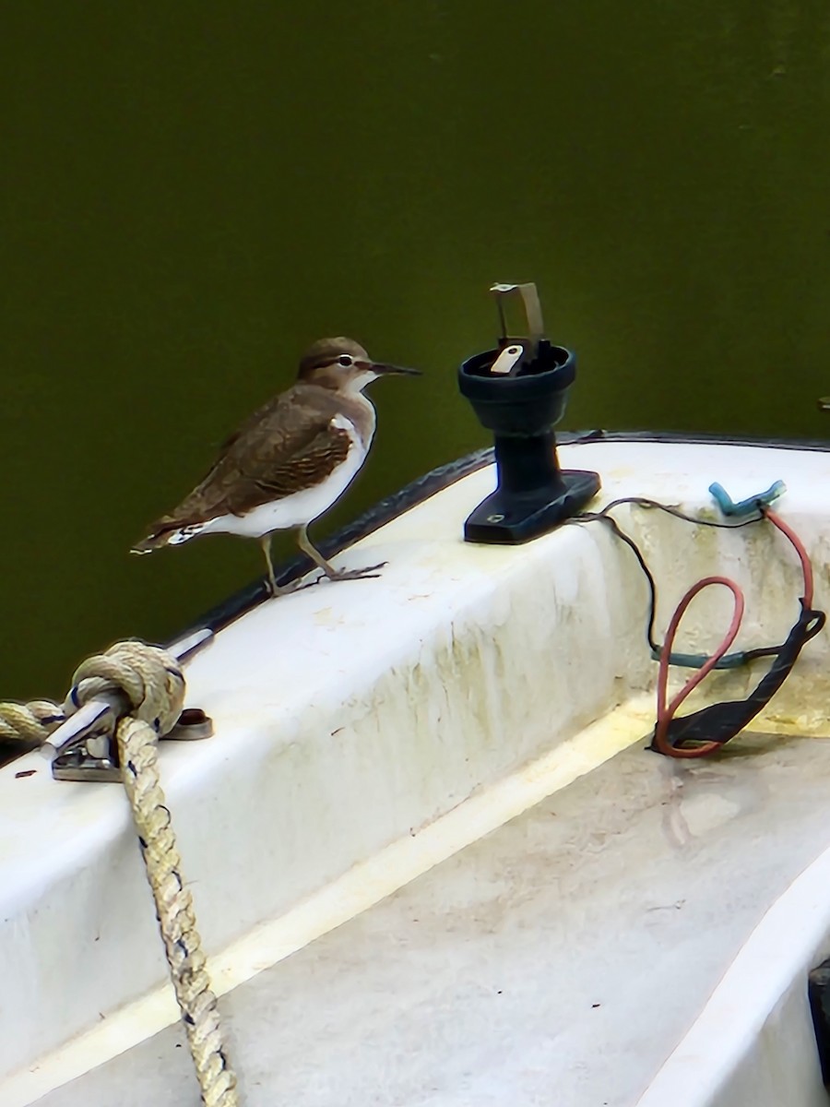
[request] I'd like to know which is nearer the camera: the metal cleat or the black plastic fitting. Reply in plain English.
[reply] Looks like the metal cleat.
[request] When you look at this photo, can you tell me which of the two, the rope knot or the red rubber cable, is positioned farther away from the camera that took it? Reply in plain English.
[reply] The red rubber cable is further away.
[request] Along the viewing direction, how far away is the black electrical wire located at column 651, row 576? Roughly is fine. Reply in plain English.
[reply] I'd estimate 150 cm.
